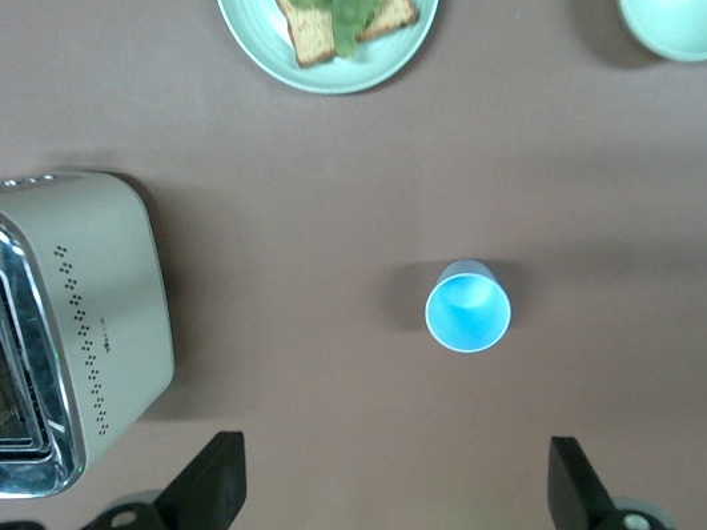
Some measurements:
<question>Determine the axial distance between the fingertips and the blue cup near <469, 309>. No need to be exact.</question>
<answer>15 in.</answer>
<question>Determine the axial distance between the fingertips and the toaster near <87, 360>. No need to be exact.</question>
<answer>10 in.</answer>
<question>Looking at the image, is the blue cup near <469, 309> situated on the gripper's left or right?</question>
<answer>Right.</answer>
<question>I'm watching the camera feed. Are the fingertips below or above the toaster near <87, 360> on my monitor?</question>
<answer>Below.</answer>
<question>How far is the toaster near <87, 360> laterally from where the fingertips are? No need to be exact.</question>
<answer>Left by 11 in.</answer>
